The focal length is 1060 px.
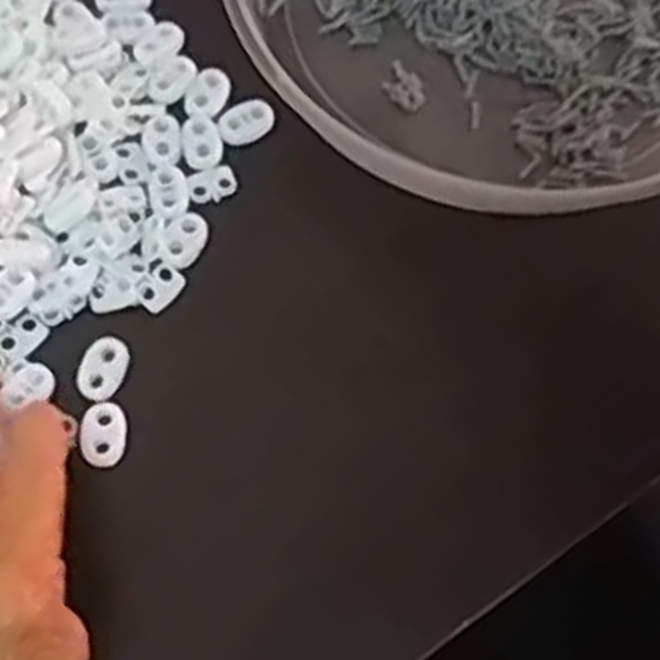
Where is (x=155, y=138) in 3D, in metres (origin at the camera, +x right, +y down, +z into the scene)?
(-0.068, -0.075, 0.415)

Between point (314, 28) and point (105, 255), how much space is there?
0.440 feet

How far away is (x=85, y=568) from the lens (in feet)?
1.150

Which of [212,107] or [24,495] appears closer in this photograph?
[24,495]

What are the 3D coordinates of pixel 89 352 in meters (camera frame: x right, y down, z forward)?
(-0.086, 0.008, 0.376)

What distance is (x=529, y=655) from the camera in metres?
0.554

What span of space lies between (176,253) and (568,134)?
6.37 inches

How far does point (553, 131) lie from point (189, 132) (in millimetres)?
143

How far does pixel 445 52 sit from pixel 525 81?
3.5 cm

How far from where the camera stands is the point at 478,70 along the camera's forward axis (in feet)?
1.448

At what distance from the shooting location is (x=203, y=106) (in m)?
0.420

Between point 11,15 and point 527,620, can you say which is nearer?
point 11,15

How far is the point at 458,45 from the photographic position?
445mm

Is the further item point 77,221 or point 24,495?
point 77,221

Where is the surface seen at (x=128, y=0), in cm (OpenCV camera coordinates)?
(-8.3, -13.5, 43.9)

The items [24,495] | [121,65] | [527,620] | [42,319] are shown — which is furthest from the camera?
[527,620]

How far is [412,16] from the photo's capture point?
447 millimetres

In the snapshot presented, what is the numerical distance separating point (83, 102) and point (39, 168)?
3.3cm

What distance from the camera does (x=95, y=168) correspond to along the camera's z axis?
40.4 centimetres

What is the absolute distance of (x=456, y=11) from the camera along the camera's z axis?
17.72 inches

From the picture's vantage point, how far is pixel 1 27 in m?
0.416

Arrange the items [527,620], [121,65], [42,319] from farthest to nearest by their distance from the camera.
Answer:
[527,620]
[121,65]
[42,319]

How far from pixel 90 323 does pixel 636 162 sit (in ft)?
0.721
